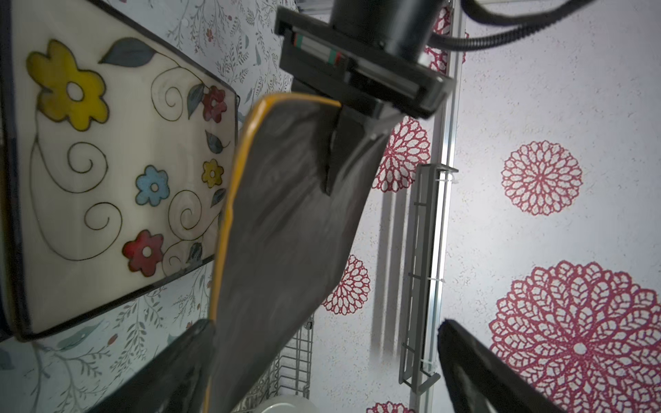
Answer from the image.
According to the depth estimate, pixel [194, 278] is 33 cm from the camera.
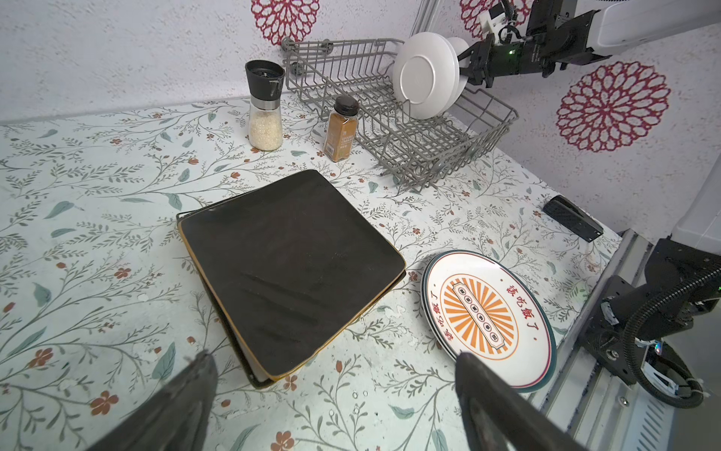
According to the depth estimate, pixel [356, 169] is 51 cm from the camera.
